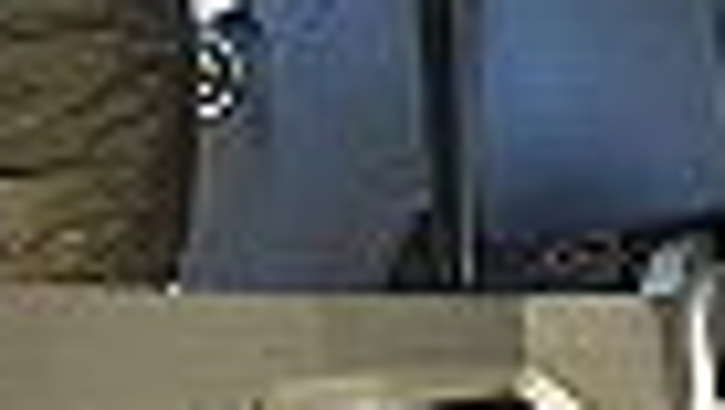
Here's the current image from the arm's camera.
I'd like the distance from the camera to the spot at (520,352). I need it in cm. No need to be exact. Answer in JSON. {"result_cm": 31}
What's the range from the camera to the spot at (551,173)? I need it in cm. No need to be exact. Answer in JSON. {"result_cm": 56}
Report the depth value at the spot at (572,362). I need it in cm. No need to be exact. Answer in JSON. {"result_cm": 33}
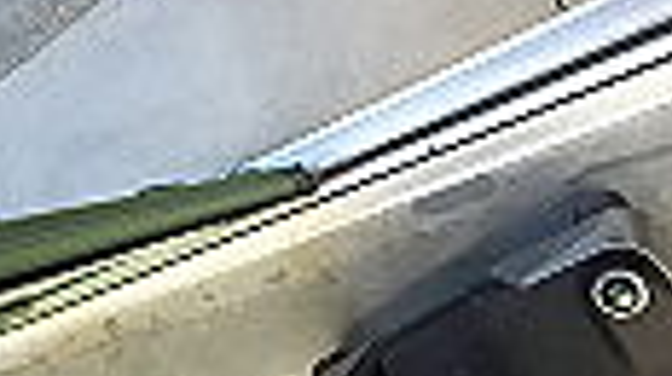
I'd like the distance from the camera to the door sill at pixel (541,60). I need it in cm. No need to be exact. Answer in JSON. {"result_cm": 82}
What's the range from the camera to the spot at (228,130)? I need it in cm. No need to be exact. Answer in JSON. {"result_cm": 122}
Report the depth value at the spot at (396,118). I need it in cm. No need to be exact. Answer in JSON. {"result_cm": 96}
